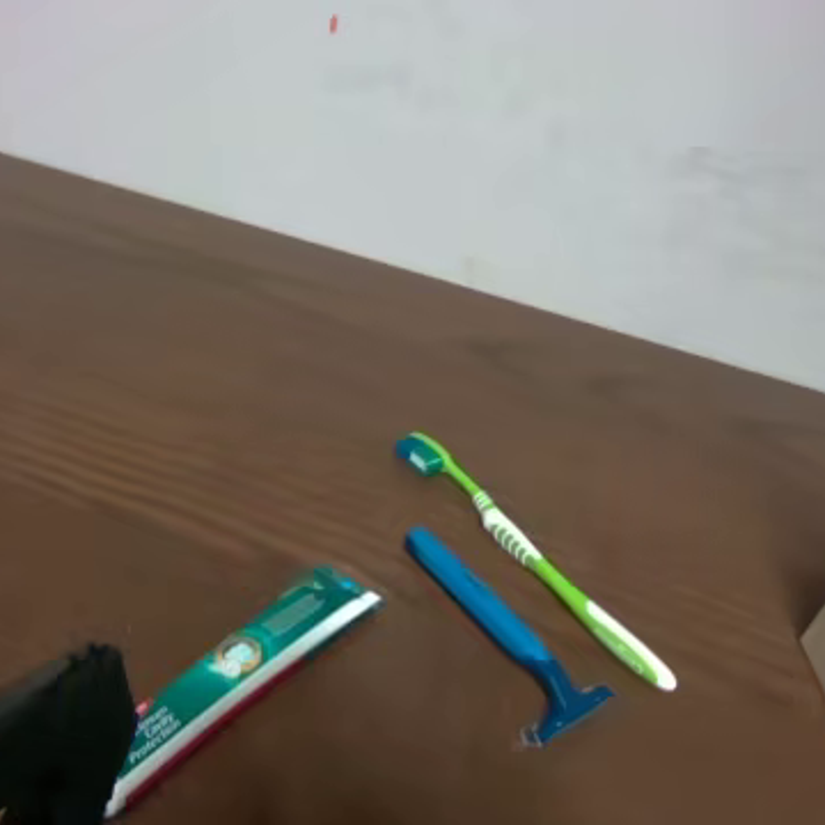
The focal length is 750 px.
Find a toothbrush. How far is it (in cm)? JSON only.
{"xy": [418, 448], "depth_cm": 40.0}
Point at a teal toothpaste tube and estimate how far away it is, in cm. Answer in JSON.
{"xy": [326, 603], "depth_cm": 29.5}
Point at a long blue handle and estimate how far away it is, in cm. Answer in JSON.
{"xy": [438, 560], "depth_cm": 33.2}
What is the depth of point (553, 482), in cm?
42.1
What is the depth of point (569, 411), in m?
0.492
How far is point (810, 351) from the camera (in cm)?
60.3
